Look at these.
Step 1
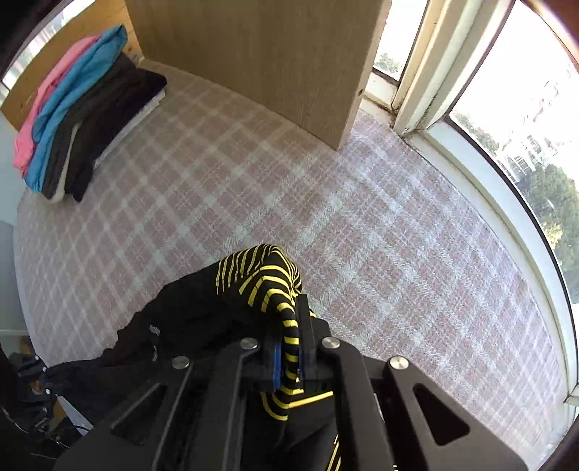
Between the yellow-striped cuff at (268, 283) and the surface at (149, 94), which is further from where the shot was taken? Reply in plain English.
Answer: The surface at (149, 94), I'd say.
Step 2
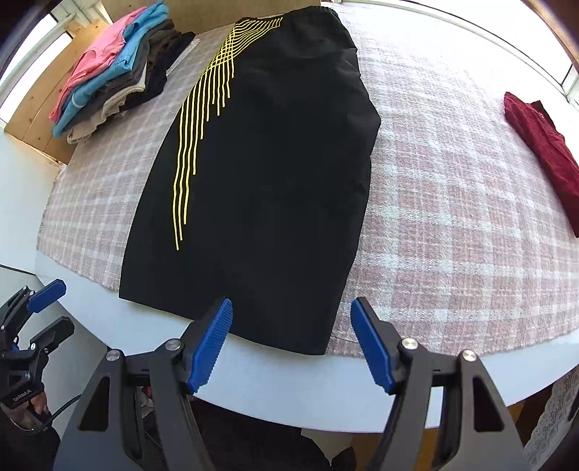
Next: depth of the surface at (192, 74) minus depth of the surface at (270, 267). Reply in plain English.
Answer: Estimated 0.101 meters.
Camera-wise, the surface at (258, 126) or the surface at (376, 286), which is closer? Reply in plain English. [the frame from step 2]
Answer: I'd say the surface at (376, 286).
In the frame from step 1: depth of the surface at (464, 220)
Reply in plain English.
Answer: 0.217 meters.
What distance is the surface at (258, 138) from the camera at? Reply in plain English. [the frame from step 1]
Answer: Close to 0.262 meters.
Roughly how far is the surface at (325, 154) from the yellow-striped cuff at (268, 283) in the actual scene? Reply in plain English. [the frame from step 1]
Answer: Straight line: 0.196 meters.
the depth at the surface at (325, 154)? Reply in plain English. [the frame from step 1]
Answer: 0.250 meters from the camera.
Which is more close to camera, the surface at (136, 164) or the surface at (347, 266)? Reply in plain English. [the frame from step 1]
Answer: Going with the surface at (347, 266).
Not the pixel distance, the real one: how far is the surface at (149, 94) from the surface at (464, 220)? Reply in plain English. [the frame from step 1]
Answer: Looks like 0.523 meters.
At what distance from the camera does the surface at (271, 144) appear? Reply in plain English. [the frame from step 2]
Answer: Roughly 0.171 meters from the viewpoint.
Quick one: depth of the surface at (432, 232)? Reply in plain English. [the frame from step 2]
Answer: Depth: 0.146 meters.
